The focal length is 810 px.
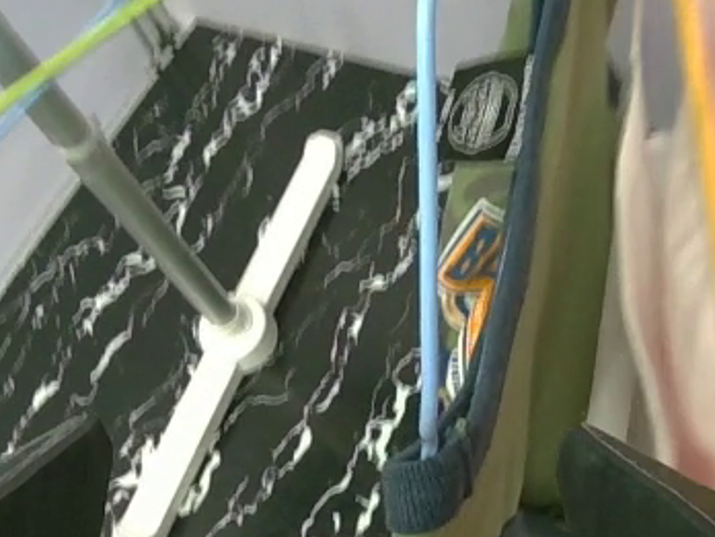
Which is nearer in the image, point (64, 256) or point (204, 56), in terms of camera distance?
point (64, 256)

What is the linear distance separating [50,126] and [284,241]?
0.27 meters

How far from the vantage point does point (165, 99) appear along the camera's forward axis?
808 millimetres

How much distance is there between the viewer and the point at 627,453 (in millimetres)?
121

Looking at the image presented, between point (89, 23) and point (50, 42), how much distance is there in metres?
0.05

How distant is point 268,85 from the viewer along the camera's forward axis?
77.9 centimetres

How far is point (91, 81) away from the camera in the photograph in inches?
32.63

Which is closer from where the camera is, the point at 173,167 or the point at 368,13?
the point at 368,13

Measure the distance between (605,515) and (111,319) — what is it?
2.032 feet

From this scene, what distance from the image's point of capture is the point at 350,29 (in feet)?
2.41

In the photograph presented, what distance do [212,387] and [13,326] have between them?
23.2 cm

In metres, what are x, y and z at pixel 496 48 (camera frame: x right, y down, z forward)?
(0.109, -0.173, 0.656)

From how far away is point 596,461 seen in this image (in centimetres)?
12.7

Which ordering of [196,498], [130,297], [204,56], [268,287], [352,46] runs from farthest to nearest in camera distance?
[204,56] → [352,46] → [130,297] → [268,287] → [196,498]

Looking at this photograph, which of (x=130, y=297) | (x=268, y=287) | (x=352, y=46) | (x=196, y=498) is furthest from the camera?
(x=352, y=46)

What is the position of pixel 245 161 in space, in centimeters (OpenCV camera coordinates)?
(-10.2, -9.6, 73.9)

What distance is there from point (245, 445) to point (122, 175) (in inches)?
9.38

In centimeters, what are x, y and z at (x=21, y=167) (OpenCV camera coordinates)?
(-33.0, -9.9, 79.0)

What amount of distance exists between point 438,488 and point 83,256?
617 millimetres

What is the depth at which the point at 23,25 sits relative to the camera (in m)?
0.75

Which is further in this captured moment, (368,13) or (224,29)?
(224,29)

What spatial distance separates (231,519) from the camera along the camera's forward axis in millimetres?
571

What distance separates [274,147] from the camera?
73.9 cm
